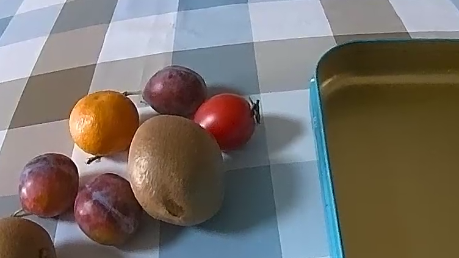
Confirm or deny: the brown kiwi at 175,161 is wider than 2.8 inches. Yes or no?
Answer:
no
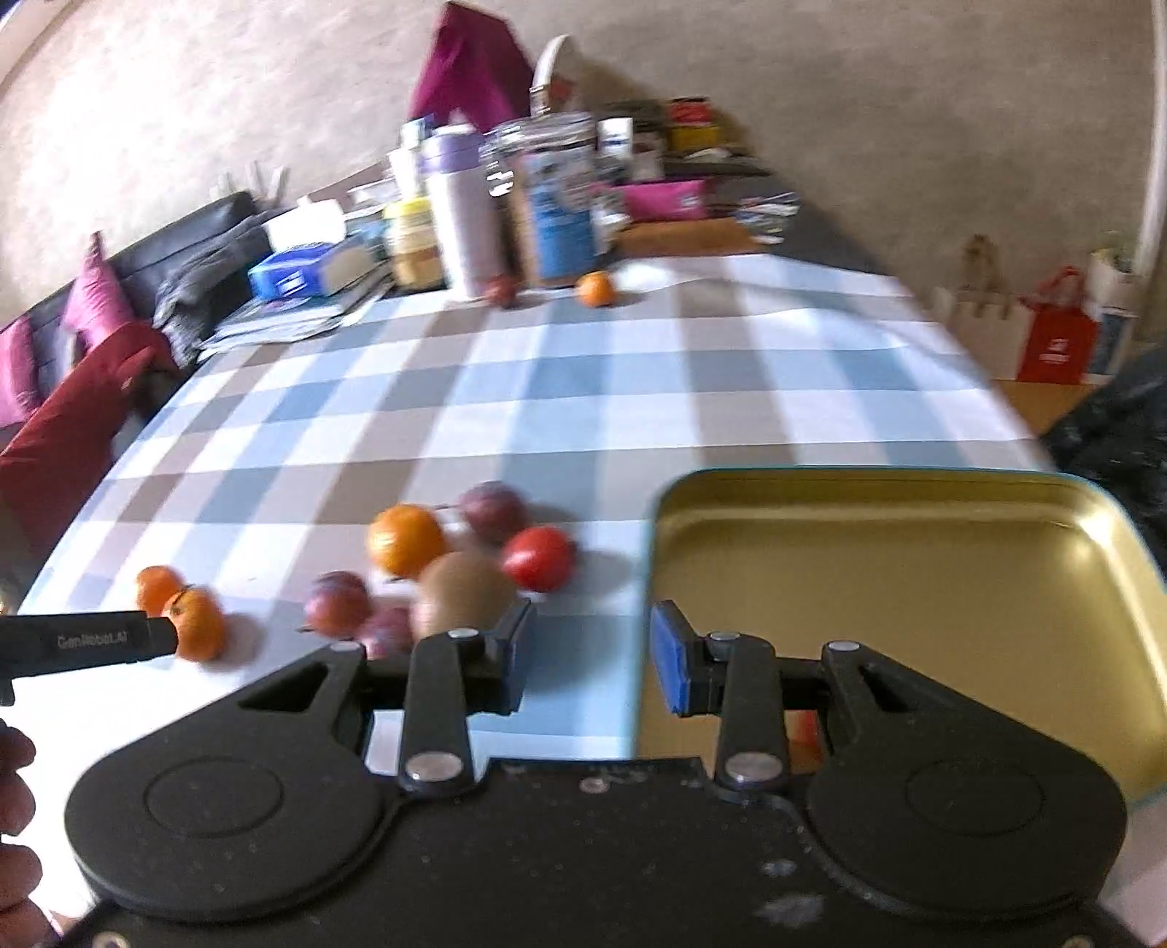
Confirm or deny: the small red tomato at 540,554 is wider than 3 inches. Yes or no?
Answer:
no
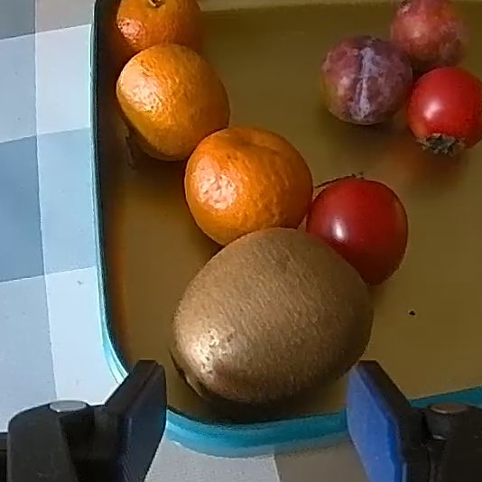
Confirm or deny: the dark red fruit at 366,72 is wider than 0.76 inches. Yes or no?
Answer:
yes
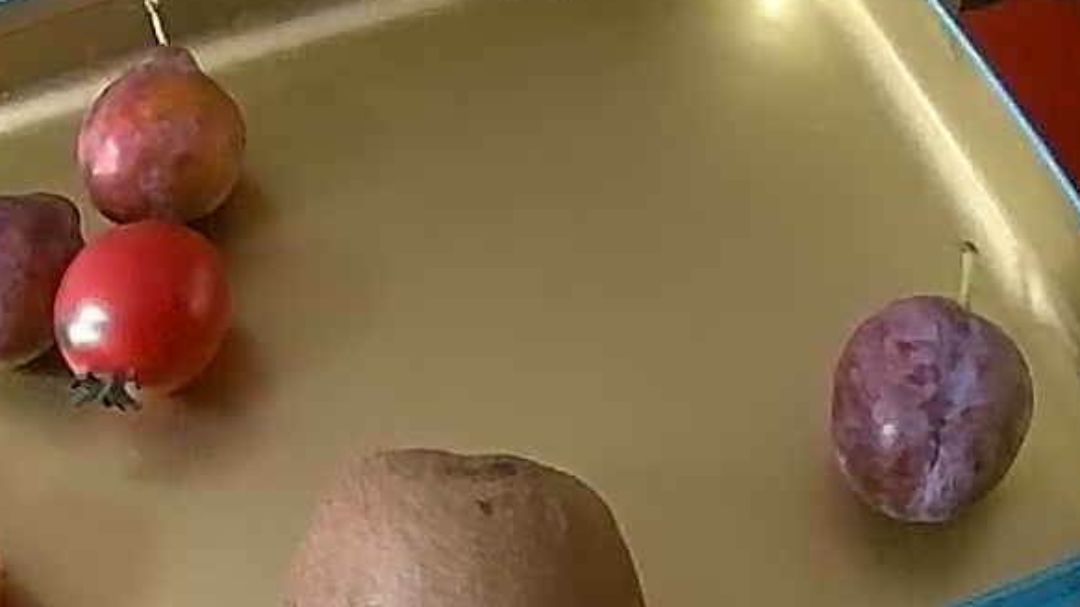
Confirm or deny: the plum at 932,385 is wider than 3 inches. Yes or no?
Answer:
no
